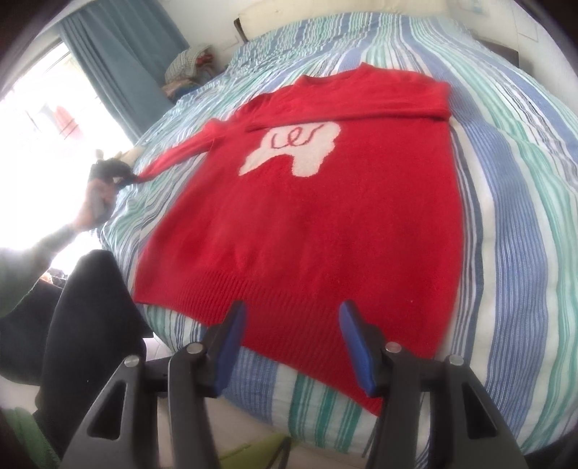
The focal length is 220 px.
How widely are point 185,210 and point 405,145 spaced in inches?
10.00

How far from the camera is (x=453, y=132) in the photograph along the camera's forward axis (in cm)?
16.3

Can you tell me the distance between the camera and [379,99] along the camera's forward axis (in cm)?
23.3

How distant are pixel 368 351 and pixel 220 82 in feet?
4.542

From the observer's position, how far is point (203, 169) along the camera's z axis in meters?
0.303

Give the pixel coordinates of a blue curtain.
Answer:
(108, 54)

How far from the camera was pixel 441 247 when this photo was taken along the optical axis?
12.0 cm

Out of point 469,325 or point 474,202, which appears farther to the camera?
point 474,202

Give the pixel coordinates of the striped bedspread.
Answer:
[513,217]

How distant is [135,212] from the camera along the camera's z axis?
33.4 cm

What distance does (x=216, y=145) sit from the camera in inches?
13.18

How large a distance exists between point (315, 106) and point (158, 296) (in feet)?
1.054

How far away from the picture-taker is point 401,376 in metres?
0.058

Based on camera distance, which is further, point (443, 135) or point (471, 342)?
point (443, 135)

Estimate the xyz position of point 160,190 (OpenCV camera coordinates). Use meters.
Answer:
(-0.235, -0.102, 0.338)

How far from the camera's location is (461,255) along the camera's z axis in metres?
0.115

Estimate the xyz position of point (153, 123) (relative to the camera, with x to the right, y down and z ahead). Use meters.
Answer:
(-1.211, -1.080, 1.428)

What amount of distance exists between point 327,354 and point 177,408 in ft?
0.324

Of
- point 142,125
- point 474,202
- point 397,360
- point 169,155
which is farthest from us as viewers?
point 142,125

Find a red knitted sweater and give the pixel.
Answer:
[307, 224]
